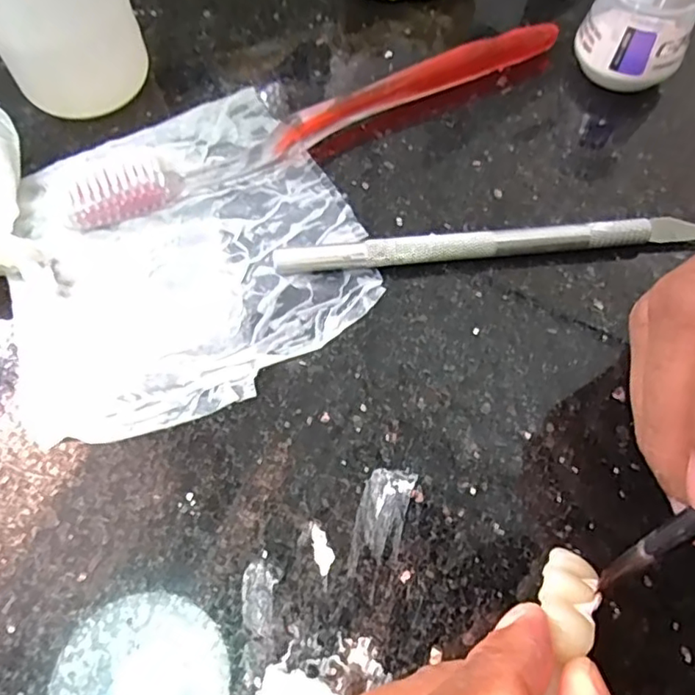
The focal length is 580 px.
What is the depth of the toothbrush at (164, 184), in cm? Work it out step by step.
Opposite edges: (68, 205), (555, 43)
Physical size parallel to the image plane ≈ 18.0 cm
Size in the image = √((555 - 68)² + (205 - 43)²) = 513 px
Depth = focal length · physical size / size in the image = 580 · 18.0 / 513 = 20.4 cm
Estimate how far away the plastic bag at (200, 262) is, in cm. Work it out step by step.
Opposite edges: (16, 370), (367, 233)
Physical size parallel to the image plane ≈ 11.8 cm
Size in the image = √((367 - 16)² + (370 - 233)²) = 377 px
Depth = focal length · physical size / size in the image = 580 · 11.8 / 377 = 18.2 cm
